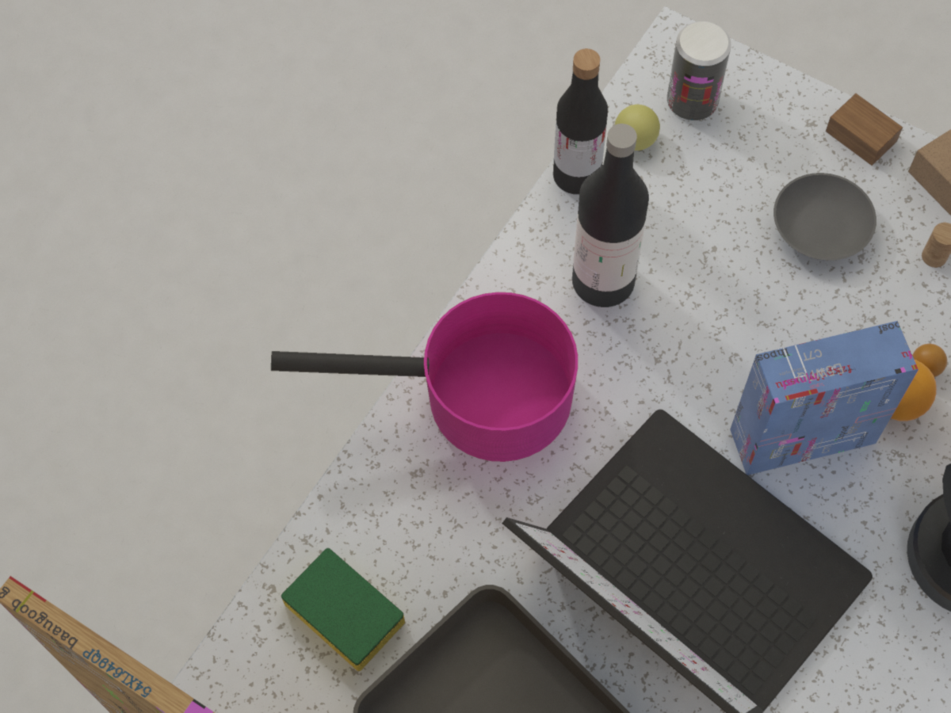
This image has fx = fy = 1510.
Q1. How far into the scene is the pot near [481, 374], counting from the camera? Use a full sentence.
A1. The distance from the camera to the pot near [481, 374] comes out to 1.75 m.

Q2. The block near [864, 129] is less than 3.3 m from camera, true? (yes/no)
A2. yes

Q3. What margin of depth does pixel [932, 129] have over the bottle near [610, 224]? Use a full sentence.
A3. With the bottle near [610, 224] set to zero depth, pixel [932, 129] sits at 1.38 m.

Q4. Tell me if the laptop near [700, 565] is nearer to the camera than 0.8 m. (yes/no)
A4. no

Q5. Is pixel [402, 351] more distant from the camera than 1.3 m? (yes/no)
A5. yes

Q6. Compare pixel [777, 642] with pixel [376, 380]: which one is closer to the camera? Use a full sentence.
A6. Of the two, pixel [777, 642] and pixel [376, 380], the one nearest the camera is pixel [777, 642].

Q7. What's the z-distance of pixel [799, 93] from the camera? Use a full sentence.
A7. The range from the camera to pixel [799, 93] is 1.93 m.

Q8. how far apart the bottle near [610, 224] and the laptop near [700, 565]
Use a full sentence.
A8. The 3D distance between the bottle near [610, 224] and the laptop near [700, 565] comes to 0.38 m.

